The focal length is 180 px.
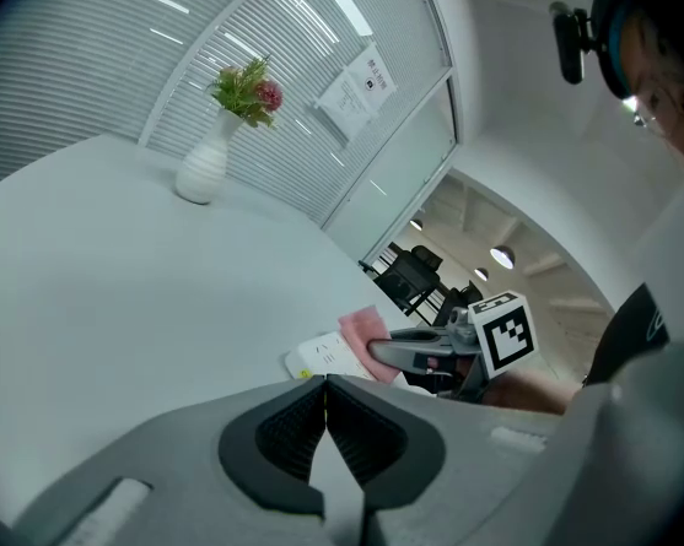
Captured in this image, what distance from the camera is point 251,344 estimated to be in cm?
17.0

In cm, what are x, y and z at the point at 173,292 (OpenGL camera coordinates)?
(-17.4, -1.8, -14.9)

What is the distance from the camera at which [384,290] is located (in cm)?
196.2

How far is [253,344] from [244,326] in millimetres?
24

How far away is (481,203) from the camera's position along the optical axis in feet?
11.502

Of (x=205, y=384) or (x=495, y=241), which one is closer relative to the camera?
(x=205, y=384)

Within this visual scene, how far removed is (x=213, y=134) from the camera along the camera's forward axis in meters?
0.278

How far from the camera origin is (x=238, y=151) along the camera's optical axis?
66.8 centimetres

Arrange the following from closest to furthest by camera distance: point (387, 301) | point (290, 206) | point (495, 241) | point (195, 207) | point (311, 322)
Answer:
point (311, 322)
point (195, 207)
point (387, 301)
point (290, 206)
point (495, 241)

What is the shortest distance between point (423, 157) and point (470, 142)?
39.32 inches

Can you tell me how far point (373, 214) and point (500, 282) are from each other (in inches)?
174.73

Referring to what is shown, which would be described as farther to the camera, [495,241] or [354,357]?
[495,241]

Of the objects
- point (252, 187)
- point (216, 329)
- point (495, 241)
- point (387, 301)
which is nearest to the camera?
point (216, 329)

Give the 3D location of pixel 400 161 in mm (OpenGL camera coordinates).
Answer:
(529, 996, -1491)

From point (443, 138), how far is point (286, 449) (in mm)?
2442

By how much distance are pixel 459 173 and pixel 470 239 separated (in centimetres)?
300.3

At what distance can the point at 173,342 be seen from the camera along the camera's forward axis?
0.372 ft

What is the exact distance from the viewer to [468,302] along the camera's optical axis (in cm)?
146.6

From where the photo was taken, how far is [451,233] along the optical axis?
4.505 meters

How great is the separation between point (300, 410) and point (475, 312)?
0.213 metres

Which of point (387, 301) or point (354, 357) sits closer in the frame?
point (354, 357)

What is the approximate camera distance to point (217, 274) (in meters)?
0.218

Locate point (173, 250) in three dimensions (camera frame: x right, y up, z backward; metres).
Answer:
(-0.220, 0.032, -0.190)
